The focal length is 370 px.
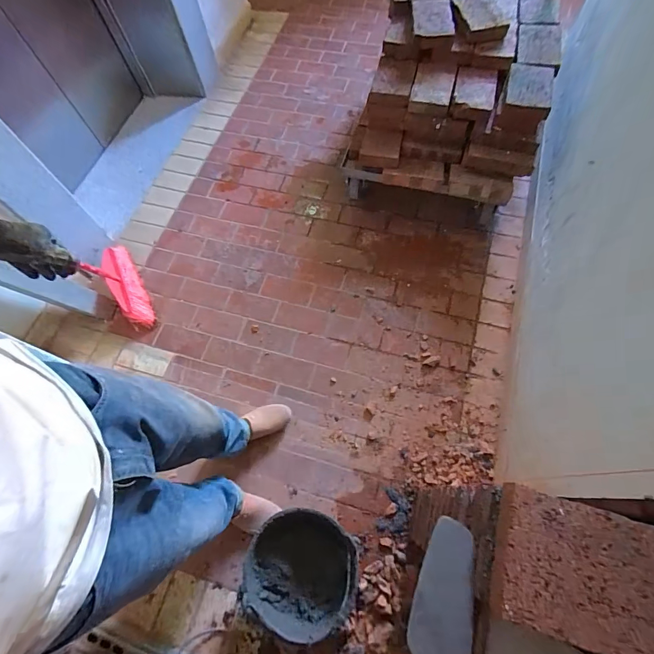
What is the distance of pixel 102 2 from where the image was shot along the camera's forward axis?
4.592 ft

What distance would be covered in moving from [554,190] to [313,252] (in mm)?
893

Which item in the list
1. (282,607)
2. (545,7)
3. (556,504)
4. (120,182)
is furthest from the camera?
(120,182)

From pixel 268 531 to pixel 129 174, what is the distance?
1538 millimetres

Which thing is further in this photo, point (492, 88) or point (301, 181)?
point (301, 181)

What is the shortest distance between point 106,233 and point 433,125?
1272 millimetres

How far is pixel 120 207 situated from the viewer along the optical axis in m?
1.631

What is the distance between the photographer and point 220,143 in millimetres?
1663

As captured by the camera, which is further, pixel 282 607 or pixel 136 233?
pixel 136 233

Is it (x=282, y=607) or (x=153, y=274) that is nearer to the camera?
(x=282, y=607)

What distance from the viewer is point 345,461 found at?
116.4 cm

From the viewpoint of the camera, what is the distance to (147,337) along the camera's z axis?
136.0 centimetres

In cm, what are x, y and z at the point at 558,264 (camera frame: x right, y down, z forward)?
(72.0, -19.5, 115.8)

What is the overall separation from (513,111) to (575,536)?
121.6 centimetres

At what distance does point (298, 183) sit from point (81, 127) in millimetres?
956

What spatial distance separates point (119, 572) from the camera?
476 mm

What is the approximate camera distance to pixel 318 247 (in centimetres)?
148.3

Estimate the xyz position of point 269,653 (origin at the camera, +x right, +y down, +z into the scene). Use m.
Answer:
(-0.150, 0.854, 0.975)

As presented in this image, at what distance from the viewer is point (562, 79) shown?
1.490 m

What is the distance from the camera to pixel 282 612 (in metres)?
0.959

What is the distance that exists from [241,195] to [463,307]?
1.014 m

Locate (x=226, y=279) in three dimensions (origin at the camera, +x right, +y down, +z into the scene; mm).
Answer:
(-387, -183, 1437)

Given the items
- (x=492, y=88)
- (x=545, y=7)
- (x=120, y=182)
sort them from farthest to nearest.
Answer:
(x=120, y=182) → (x=545, y=7) → (x=492, y=88)
